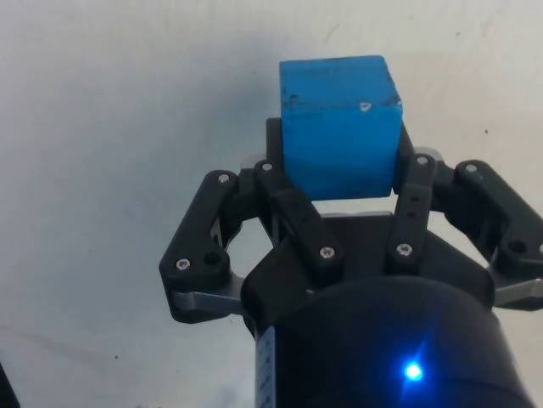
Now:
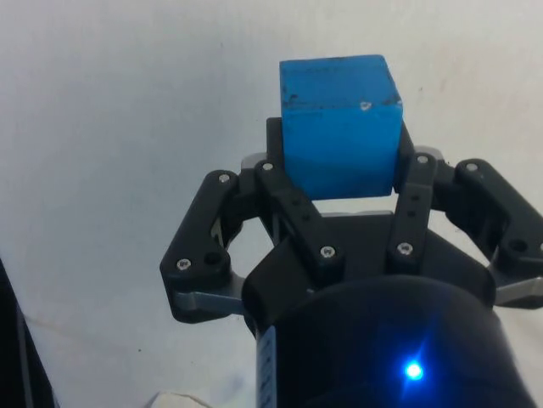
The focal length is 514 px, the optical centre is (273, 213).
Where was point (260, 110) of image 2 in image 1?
[259, 60]
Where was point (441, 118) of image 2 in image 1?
[483, 75]
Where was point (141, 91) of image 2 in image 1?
[111, 32]
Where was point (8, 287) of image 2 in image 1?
out of view
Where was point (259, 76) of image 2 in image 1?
[258, 14]
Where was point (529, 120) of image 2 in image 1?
out of view
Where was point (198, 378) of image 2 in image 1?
[183, 390]
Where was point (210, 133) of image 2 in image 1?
[198, 89]
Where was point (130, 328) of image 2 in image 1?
[104, 331]
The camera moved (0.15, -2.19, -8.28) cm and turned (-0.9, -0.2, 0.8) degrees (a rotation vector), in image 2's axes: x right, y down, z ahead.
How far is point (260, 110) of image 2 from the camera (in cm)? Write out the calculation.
Same point in image 1: (259, 60)
Lens distortion: small
Corrected for the turn = (259, 60) rotated by (0.9, 0.2, -0.8) degrees = (259, 51)
Parallax in y = 51 - 110 = -59 px
Pixels from centre = 51 - 213 = -162 px
Depth = (focal length · move down - pixels from centre · move ahead) / parallax = (514 · (-2.19) - (-162) · (-8.28)) / (-59) = (-1125.66 - 1341.36) / (-59) = -2467.02 / (-59) = 41.8 cm
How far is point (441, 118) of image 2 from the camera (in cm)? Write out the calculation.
Same point in image 1: (483, 75)
Lens distortion: small
Corrected for the turn = (483, 75) rotated by (0.9, 0.2, -0.8) degrees = (484, 63)
Parallax in y = 63 - 118 = -55 px
Pixels from centre = 63 - 213 = -150 px
Depth = (focal length · move down - pixels from centre · move ahead) / parallax = (514 · (-2.19) - (-150) · (-8.28)) / (-55) = (-1125.66 - 1242) / (-55) = -2367.66 / (-55) = 43.0 cm
